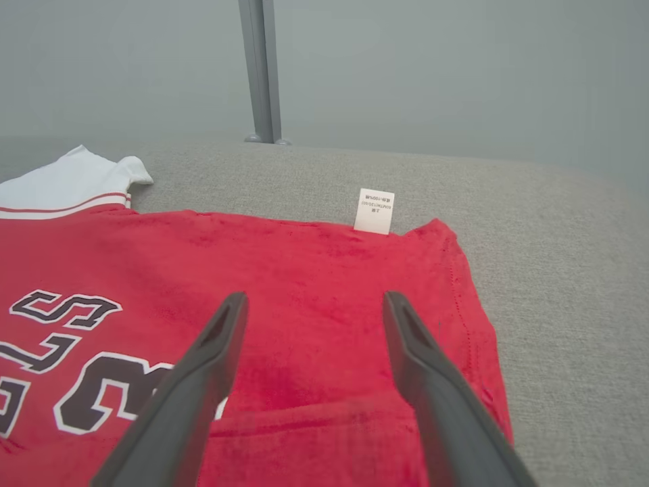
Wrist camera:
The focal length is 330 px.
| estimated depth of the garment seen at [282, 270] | 21.3 centimeters. |
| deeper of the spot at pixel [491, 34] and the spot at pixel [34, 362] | The spot at pixel [491, 34]. |
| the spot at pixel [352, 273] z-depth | 21.4 centimeters. |
